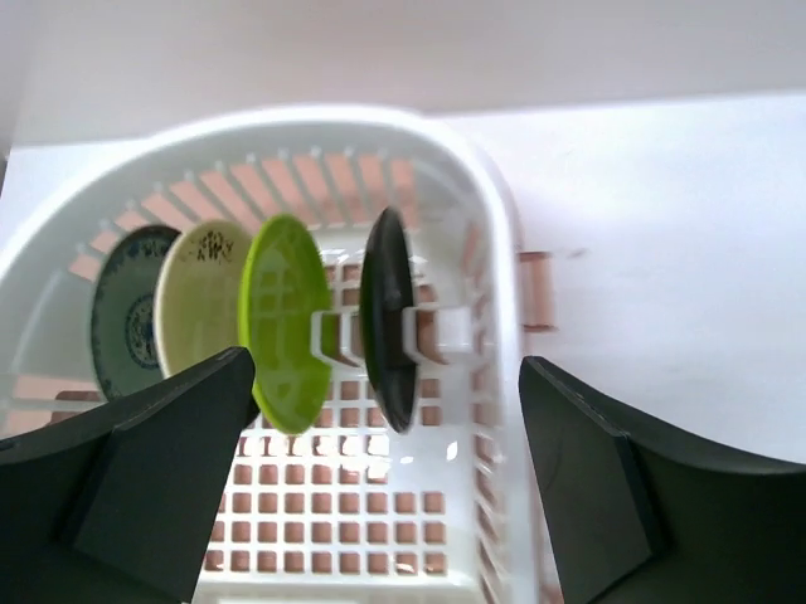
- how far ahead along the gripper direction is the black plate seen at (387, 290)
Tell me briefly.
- That'd be 105 mm.
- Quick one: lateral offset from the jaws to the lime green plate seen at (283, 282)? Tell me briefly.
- Something like 74 mm to the left.
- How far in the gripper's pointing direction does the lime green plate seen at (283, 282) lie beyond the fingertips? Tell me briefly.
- Something like 139 mm.
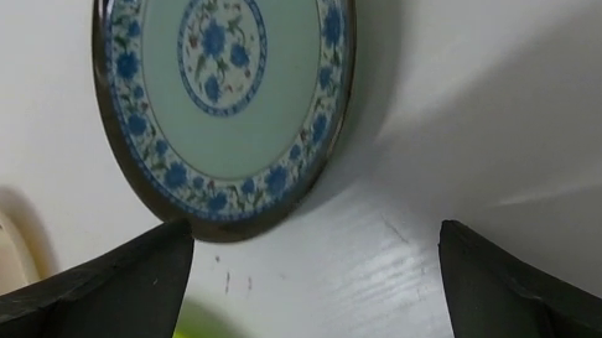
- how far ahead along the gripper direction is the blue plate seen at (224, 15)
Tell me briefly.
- That'd be 92 mm.
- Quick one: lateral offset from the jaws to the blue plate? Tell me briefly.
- Something like 38 mm to the left.
